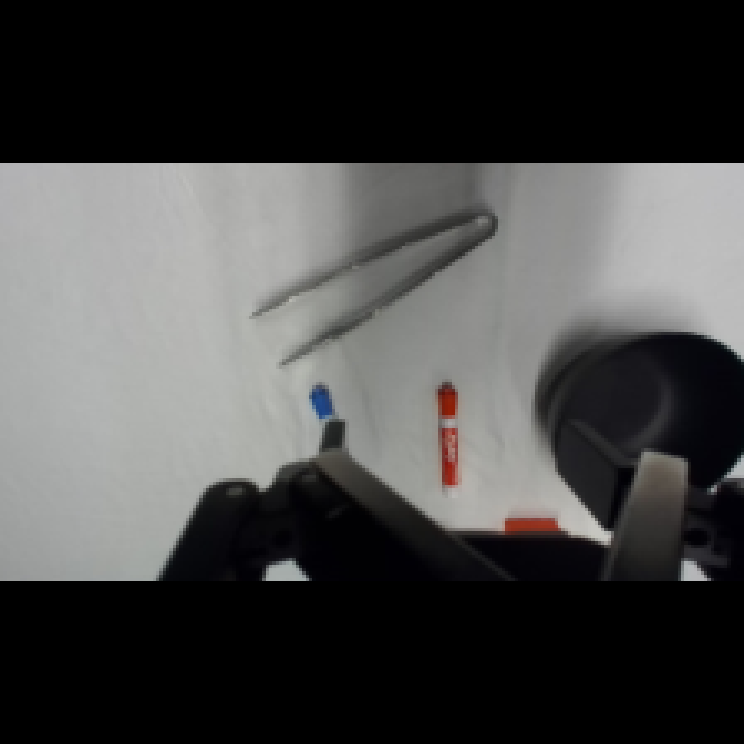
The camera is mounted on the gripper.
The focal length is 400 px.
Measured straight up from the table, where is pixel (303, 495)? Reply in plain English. Measured up from the table, pixel (303, 495) is at 300 millimetres.
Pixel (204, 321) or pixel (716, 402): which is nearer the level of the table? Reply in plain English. Of pixel (204, 321) and pixel (716, 402), pixel (204, 321) is lower.
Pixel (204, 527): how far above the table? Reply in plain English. Pixel (204, 527) is 314 millimetres above the table.
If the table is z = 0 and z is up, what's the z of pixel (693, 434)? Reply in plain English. Pixel (693, 434) is 23 millimetres above the table.
